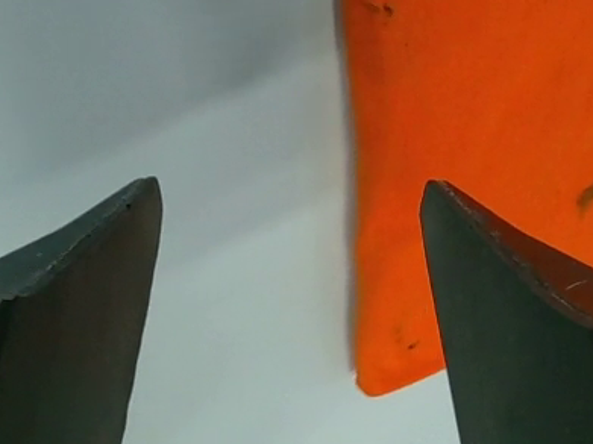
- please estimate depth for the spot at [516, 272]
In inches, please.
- 3.6 in.
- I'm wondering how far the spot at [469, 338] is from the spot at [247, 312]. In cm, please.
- 12.7 cm.
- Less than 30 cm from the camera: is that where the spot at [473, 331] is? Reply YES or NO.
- YES.
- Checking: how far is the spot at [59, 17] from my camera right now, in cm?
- 15.1 cm.
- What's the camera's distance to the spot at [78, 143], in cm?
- 16.7 cm.
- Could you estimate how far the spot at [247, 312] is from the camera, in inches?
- 9.0 in.
